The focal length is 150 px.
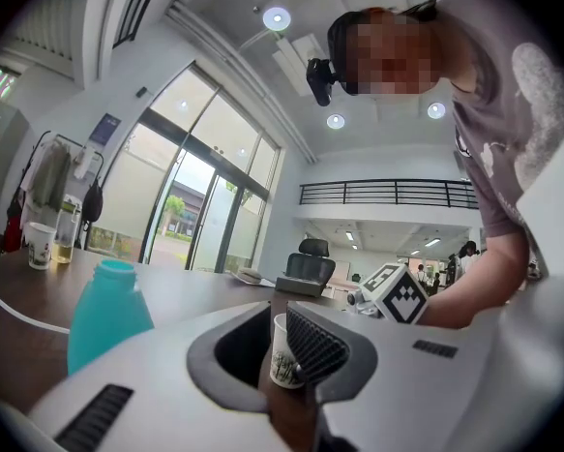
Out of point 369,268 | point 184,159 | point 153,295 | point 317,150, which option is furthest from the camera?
point 369,268

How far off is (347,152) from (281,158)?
7.551 ft

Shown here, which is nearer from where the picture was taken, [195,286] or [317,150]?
[195,286]

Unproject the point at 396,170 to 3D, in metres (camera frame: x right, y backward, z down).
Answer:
(3.254, -3.460, -1.566)

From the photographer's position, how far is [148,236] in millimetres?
1846

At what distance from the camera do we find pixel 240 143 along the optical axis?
323.8 cm

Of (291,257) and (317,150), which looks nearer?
(291,257)

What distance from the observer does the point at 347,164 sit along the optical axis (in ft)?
14.151

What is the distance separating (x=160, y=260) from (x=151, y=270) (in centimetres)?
229.9

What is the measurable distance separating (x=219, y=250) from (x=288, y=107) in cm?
437.9

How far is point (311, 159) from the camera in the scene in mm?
4871

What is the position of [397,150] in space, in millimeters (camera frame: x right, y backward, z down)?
(3551, -3582, -2313)

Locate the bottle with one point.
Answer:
(106, 313)

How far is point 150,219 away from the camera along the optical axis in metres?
1.859

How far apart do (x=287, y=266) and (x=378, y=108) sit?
4.983 meters

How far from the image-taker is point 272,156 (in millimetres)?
4219

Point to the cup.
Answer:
(282, 352)

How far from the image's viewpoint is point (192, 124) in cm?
222.8

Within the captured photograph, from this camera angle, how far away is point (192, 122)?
7.346 feet
